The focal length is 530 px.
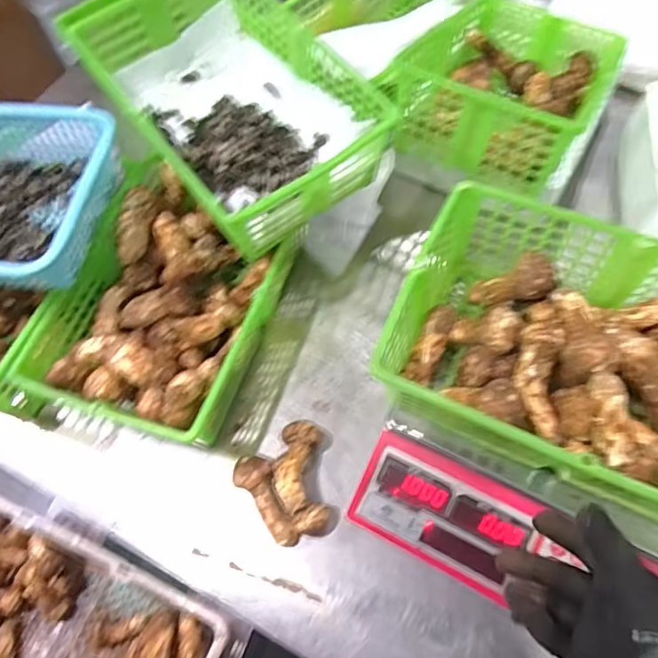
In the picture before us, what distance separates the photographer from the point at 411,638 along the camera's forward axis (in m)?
0.504

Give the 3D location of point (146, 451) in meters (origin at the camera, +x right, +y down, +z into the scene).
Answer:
(-0.208, 0.140, 0.606)

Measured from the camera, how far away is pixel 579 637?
0.331 m

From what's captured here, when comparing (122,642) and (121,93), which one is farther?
(122,642)

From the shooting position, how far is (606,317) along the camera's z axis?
474 mm

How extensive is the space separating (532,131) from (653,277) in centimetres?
19.1

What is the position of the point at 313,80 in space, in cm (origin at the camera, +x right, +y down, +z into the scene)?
(-1.8, -28.8, 60.8)

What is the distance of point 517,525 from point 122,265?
0.516m

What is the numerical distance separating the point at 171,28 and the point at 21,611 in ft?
2.780

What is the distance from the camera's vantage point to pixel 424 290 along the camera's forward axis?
46.7cm

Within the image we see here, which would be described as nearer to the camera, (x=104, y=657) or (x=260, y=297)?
(x=260, y=297)

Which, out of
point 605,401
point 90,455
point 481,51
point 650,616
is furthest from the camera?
point 481,51

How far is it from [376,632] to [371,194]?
543mm

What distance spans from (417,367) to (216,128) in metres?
0.375

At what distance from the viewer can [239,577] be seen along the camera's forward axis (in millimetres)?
538

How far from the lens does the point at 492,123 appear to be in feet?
1.802

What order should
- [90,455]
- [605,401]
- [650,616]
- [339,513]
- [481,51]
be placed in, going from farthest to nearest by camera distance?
[481,51], [90,455], [339,513], [605,401], [650,616]

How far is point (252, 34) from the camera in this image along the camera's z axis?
0.668 m

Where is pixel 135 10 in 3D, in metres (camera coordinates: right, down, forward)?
(-0.232, -0.382, 0.635)

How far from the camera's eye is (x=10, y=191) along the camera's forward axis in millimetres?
647

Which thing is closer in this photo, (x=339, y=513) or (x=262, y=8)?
(x=339, y=513)

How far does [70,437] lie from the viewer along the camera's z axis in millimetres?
620

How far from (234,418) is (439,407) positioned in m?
0.283
